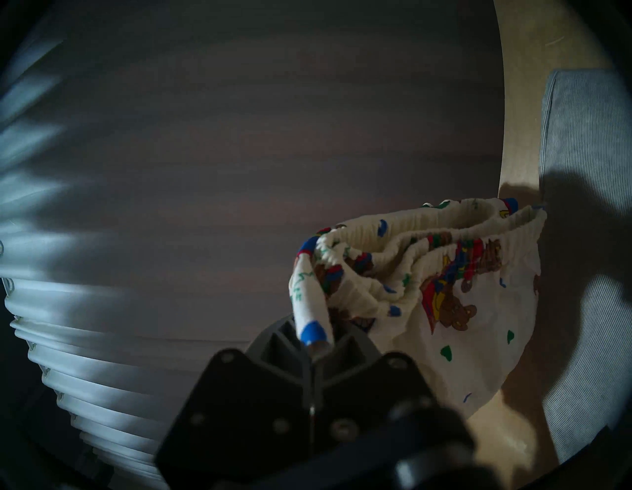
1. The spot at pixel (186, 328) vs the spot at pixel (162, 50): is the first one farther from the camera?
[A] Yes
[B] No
A
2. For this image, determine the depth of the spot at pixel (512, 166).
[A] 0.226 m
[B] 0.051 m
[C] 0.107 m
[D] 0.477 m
A
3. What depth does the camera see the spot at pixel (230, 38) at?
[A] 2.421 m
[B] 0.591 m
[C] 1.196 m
B
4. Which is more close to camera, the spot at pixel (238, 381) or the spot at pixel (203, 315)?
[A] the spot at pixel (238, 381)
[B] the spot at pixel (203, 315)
A
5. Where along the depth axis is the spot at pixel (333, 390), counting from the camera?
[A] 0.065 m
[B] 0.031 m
A
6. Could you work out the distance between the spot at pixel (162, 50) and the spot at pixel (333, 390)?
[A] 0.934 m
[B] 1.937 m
A
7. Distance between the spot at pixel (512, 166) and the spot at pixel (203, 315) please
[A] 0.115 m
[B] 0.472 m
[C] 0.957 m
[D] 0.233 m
C
